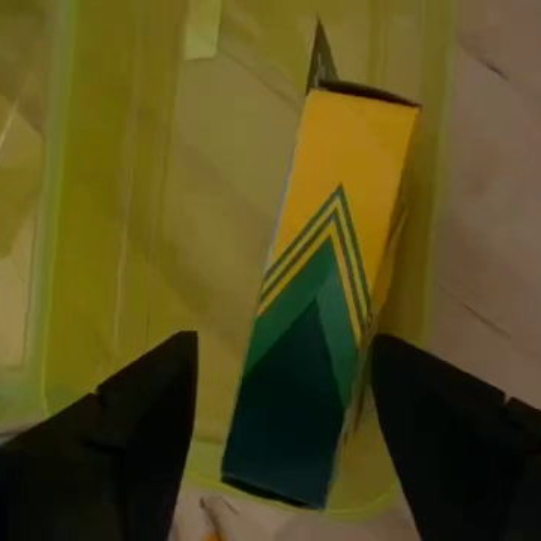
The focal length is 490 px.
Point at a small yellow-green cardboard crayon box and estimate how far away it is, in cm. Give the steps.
Pixel: (328, 275)
Edge pixels: (274, 498), (372, 90)
Span in the image = √((372 − 274)² + (498 − 90)²) = 420 px
Physical span ≈ 8.5 cm
Distance = focal length × physical span / span in the image = 490 × 8.5 / 420 = 9.9 cm
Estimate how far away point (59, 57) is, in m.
0.23
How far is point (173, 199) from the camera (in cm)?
20.7
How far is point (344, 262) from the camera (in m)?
0.10
